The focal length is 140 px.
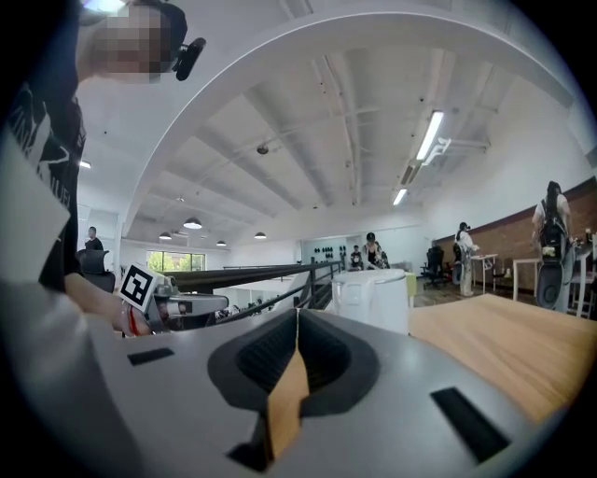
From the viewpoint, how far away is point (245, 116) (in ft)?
7.106

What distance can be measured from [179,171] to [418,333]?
5582mm

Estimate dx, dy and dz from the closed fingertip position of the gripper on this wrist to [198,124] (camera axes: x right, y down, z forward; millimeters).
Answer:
(-907, -1081, 765)

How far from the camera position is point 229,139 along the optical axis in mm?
2721

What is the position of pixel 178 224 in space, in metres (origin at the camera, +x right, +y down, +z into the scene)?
(-5.826, -0.735, 5.443)

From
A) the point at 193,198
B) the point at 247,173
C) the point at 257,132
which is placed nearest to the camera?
the point at 257,132

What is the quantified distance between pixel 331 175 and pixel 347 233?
275.0cm

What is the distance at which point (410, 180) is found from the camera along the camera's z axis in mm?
3002

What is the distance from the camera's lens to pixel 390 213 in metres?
5.563

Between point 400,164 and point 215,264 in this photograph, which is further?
point 215,264

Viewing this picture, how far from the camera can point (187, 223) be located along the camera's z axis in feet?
11.351

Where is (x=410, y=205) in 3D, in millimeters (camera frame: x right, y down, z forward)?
(4816, -1492, 5143)

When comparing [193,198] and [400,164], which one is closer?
[400,164]

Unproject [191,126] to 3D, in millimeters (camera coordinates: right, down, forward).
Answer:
(-987, -1027, 868)

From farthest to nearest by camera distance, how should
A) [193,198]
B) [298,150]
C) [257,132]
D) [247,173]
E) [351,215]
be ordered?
[351,215], [193,198], [247,173], [298,150], [257,132]

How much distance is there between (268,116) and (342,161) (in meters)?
2.353

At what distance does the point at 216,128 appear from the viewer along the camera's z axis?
2.321m

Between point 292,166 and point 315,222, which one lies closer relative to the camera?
point 292,166

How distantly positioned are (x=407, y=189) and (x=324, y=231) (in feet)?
12.298

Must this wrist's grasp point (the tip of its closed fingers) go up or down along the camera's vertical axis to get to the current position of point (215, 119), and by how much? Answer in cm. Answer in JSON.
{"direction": "up", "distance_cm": 252.8}

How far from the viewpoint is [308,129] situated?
2575 mm

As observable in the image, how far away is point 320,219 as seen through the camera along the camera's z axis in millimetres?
6554

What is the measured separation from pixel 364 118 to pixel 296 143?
1.625m

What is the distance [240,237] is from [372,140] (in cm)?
719.7

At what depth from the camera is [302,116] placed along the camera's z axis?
226.8cm

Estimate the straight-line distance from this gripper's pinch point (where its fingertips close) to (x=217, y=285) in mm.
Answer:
642

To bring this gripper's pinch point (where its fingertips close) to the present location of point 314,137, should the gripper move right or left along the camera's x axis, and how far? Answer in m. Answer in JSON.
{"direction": "right", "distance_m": 0.330}
